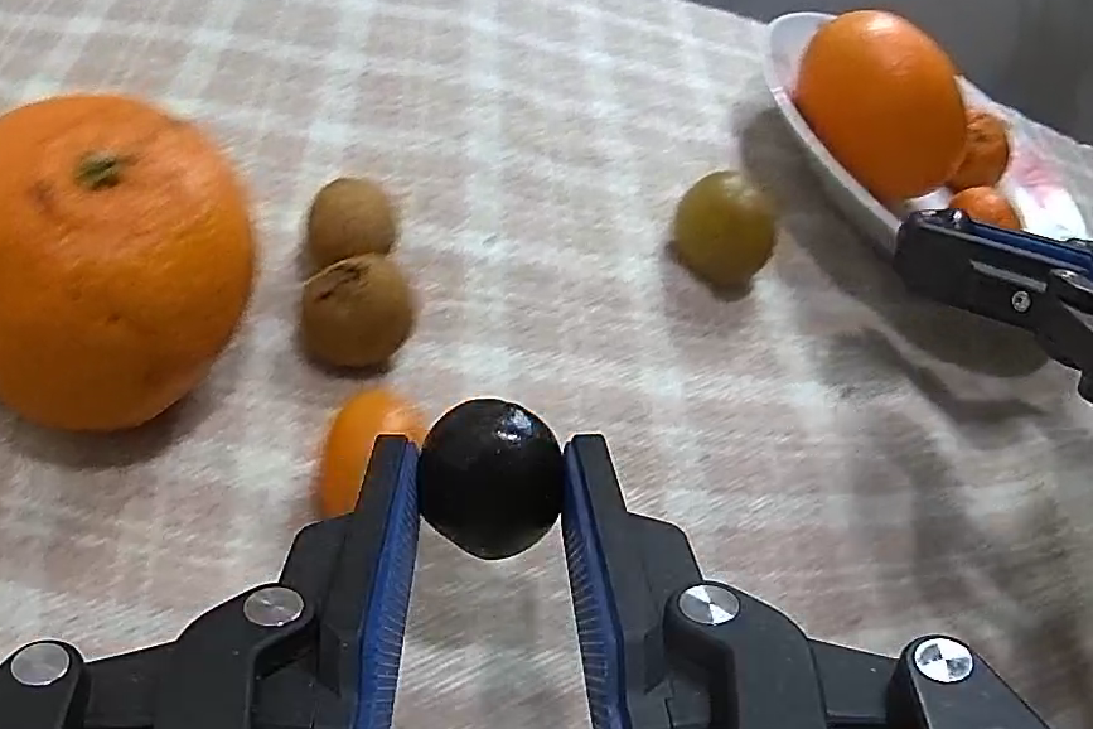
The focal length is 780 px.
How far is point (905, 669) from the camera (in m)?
0.063
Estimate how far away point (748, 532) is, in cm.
17.3
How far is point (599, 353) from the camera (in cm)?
20.2
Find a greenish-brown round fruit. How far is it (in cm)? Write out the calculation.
Pixel: (726, 226)
Endpoints: (685, 192), (763, 264)
Size in the image = √((763 - 685)² + (264 - 192)²) = 106 px
Physical size ≈ 3.2 cm
Depth = focal length · physical size / size in the image = 780 · 3.2 / 106 = 23.5 cm
